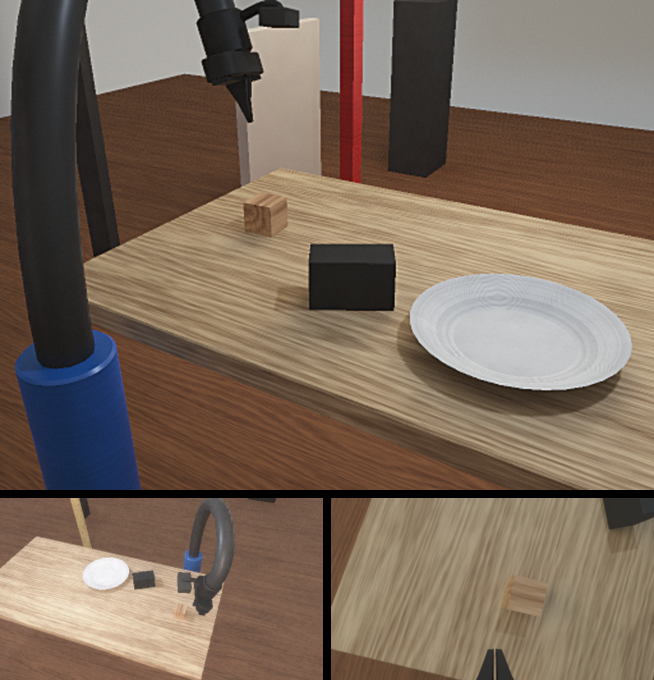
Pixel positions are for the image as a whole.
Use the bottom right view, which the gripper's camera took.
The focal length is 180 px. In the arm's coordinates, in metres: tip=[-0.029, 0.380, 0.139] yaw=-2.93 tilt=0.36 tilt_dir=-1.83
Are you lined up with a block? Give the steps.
Block: at (524, 595)
Spot straight below the gripper: (478, 620)
Gap right in the image ≈ 0.054 m
Gap up in the image ≈ 0.037 m
Image right, in the arm's axes = (cos(yaw), sin(yaw)) = (cos(-2.93), sin(-2.93)) = (-0.978, -0.210)
Image up, in the arm's axes = (-sin(yaw), cos(yaw)) = (0.210, -0.978)
Move = gap right × image right + gap up × image up = 0.054 × (-0.978, -0.210) + 0.037 × (0.210, -0.978) = (-0.045, -0.048) m
New position = tip + move = (-0.029, 0.380) + (-0.045, -0.048) = (-0.074, 0.332) m
Length of the move = √((-0.045)² + (-0.048)²) = 0.066 m
Lined up (within 0.02 m)? 0.066 ≥ 0.02, so no
